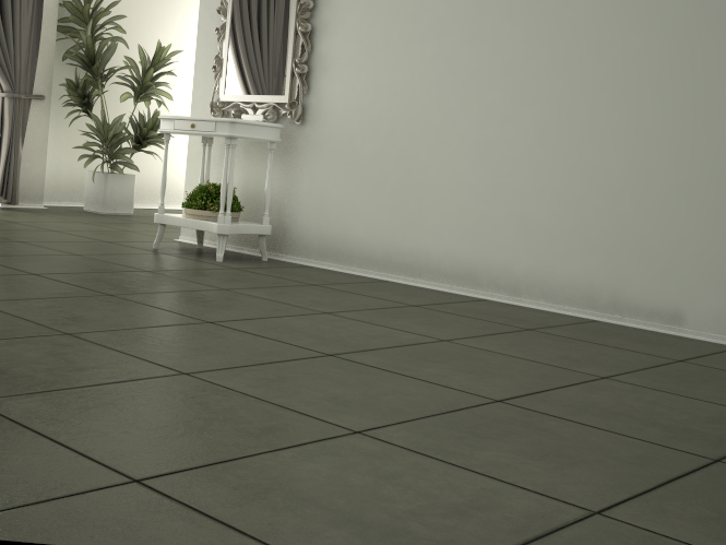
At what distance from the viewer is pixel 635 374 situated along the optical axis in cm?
326

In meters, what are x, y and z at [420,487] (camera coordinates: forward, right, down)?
(1.89, 0.11, 0.41)

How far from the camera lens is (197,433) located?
6.85 feet

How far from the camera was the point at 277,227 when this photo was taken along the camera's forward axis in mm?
5791

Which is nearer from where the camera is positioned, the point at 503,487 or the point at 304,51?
the point at 503,487

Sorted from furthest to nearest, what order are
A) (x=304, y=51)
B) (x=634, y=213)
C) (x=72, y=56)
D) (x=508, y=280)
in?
(x=72, y=56), (x=304, y=51), (x=508, y=280), (x=634, y=213)

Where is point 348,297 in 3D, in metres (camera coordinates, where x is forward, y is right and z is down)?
(4.42, -0.07, 0.11)

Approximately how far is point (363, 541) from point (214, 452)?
482mm

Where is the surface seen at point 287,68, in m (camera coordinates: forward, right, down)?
(5.61, -0.44, -1.20)

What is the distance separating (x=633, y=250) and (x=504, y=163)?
2.55 feet

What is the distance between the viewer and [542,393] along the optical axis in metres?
2.82

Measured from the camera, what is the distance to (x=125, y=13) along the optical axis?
29.2ft

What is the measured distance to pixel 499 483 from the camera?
197 cm

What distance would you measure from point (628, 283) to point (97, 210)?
17.0ft

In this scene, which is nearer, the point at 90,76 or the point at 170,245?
the point at 170,245

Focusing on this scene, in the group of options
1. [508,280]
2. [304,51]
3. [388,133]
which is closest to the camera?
[508,280]

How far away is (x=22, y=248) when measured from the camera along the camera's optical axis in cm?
513

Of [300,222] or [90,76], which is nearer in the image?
[300,222]

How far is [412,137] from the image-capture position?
5.12 meters

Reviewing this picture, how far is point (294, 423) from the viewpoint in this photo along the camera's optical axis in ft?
7.37

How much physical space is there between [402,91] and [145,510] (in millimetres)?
3832

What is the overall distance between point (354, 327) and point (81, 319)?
1.00 metres

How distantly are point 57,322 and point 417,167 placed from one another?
8.04ft
